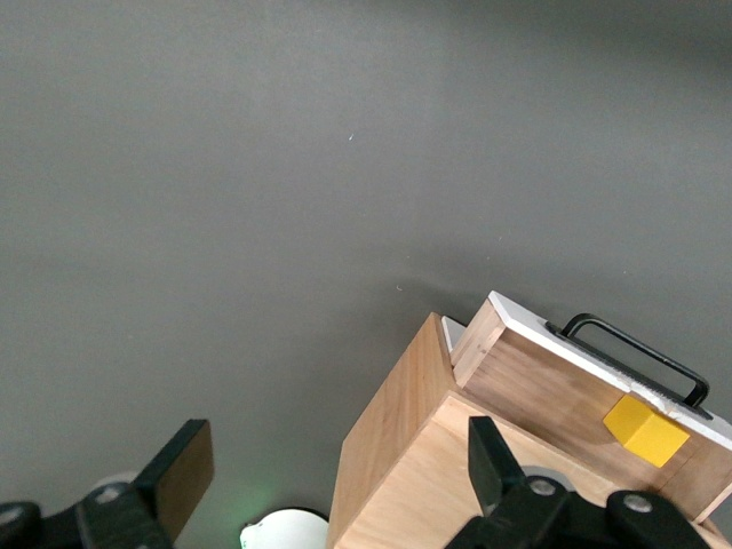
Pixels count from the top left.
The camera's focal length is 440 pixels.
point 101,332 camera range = 65.4 centimetres
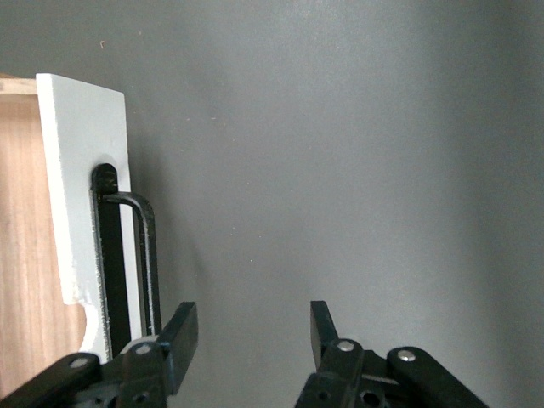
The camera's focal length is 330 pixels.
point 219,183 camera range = 39.0 centimetres
